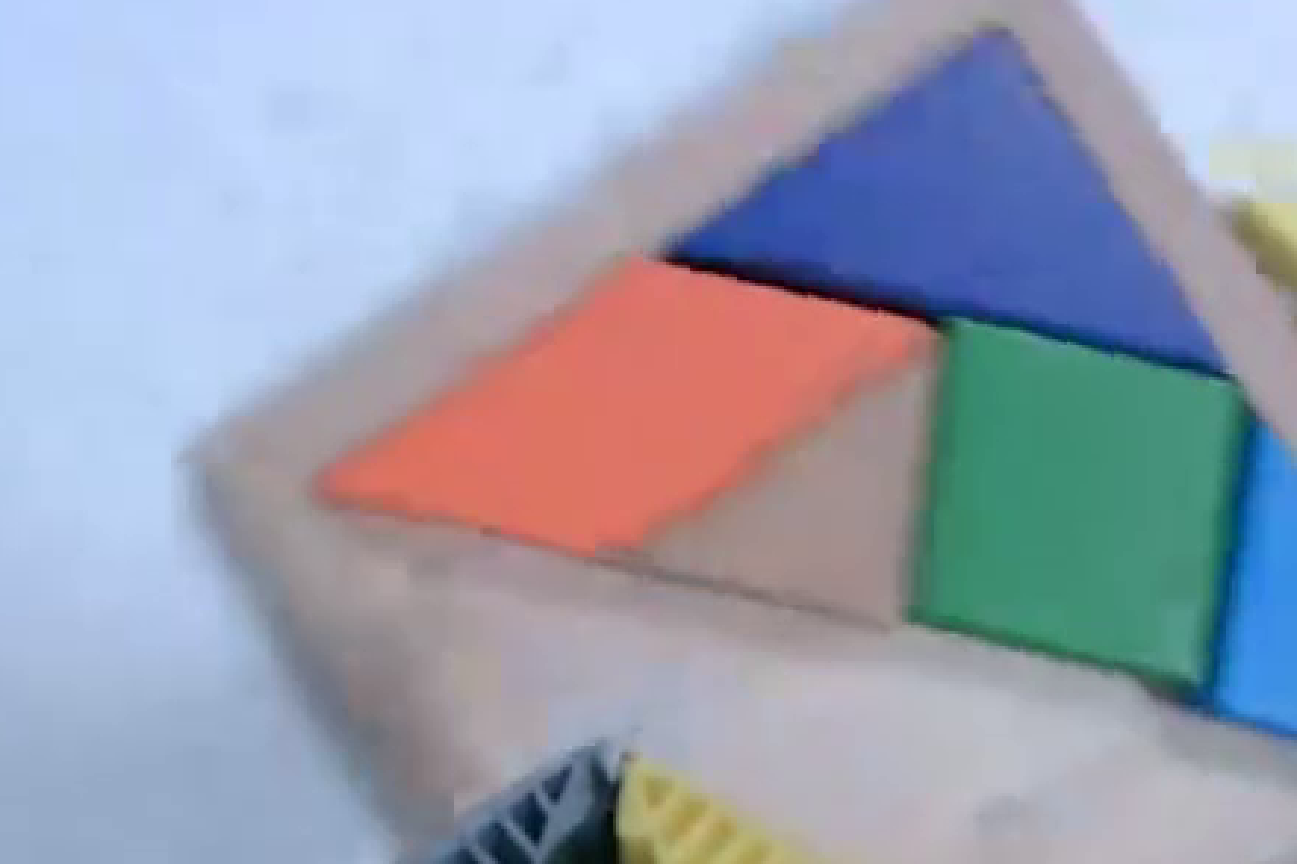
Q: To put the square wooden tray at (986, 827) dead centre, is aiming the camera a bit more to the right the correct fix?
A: yes
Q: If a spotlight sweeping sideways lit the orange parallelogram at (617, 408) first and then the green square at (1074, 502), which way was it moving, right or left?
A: right
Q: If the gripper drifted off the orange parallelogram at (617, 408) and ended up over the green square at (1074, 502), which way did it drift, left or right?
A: right
